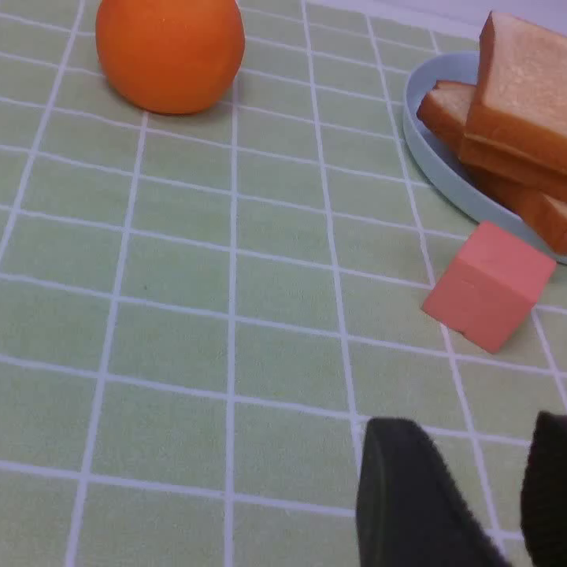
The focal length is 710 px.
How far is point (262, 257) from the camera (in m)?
0.321
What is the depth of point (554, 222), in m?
0.330
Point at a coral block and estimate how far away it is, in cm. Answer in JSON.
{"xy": [489, 285], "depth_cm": 28.9}
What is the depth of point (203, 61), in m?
0.339
